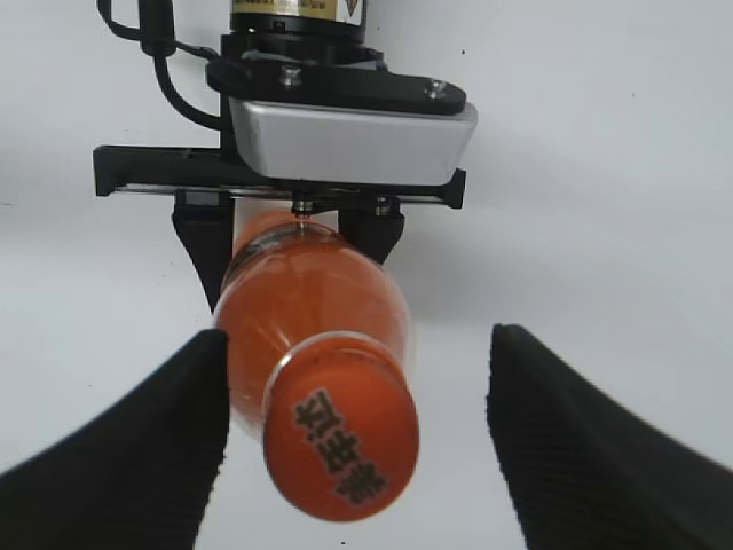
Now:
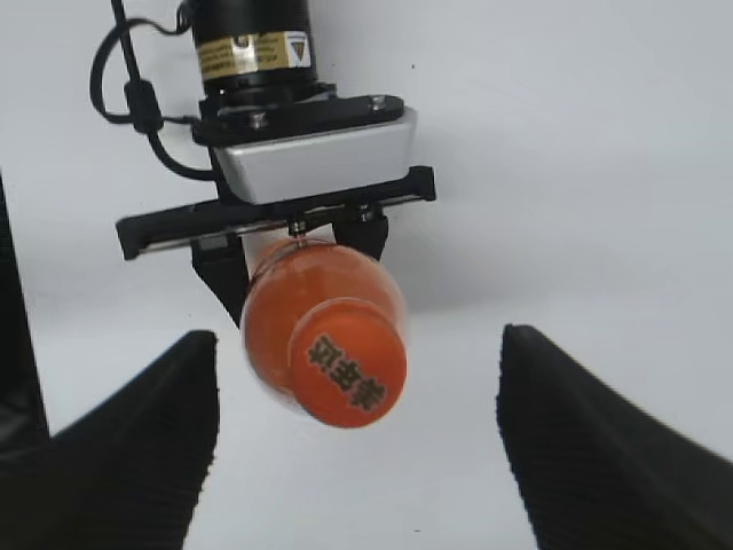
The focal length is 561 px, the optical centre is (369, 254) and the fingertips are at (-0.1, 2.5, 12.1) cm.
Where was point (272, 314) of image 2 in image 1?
[255, 315]
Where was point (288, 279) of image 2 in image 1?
[283, 275]
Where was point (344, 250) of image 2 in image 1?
[353, 255]
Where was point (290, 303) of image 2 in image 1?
[279, 306]
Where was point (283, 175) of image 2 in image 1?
[305, 151]
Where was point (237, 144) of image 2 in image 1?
[259, 101]
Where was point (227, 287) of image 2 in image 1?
[208, 257]
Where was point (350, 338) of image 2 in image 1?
[354, 401]
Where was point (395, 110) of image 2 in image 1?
[455, 104]
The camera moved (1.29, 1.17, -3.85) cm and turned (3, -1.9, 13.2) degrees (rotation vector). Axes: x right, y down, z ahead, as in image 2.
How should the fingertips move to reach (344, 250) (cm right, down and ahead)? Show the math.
In image 1: (353, 255)
Lens distortion: small
Without the rotation = (353, 255) rotated by (-3, 1.9, -13.2) degrees = (375, 286)
Shift in y = 286 - 250 = 36 px
Pixels from centre = 286 - 254 = 32 px
Depth = (focal length * move down - pixels from centre * move ahead) / shift = (561 * 1.17 - 32 * (-3.85)) / 36 = (656.37 - (-123.2)) / 36 = 779.57 / 36 = 21.7 cm
Right of the camera = (x - centre x) * depth / focal length = (344 - 369) * 21.7 / 561 = -1.0 cm
Down from the camera = (y - centre y) * depth / focal length = (250 - 254) * 21.7 / 561 = -0.2 cm
Offset = (right, down, depth) - fingertips = (-1.0, -0.2, 21.7) - (-0.1, 2.5, 12.1) = (-0.9, -2.7, 9.6) cm
Between the fingers? no
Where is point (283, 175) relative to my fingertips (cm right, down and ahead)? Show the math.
In image 1: (305, 151)
Lens distortion: small
Without the rotation = (305, 151) rotated by (-3, 1.9, -13.2) degrees = (306, 196)
Shift in x = 306 - 283 = 23 px
Pixels from centre = 306 - 369 = -63 px
Depth = (focal length * move right - pixels from centre * move ahead) / shift = (561 * 1.29 - (-63) * (-3.85)) / 23 = (723.69 - 242.55) / 23 = 481.14 / 23 = 20.9 cm
Right of the camera = (x - centre x) * depth / focal length = (283 - 369) * 20.9 / 561 = -3.2 cm
Down from the camera = (y - centre y) * depth / focal length = (175 - 254) * 20.9 / 561 = -2.9 cm
Offset = (right, down, depth) - fingertips = (-3.2, -2.9, 20.9) - (-0.1, 2.5, 12.1) = (-3.1, -5.4, 8.8) cm
Between the fingers? no
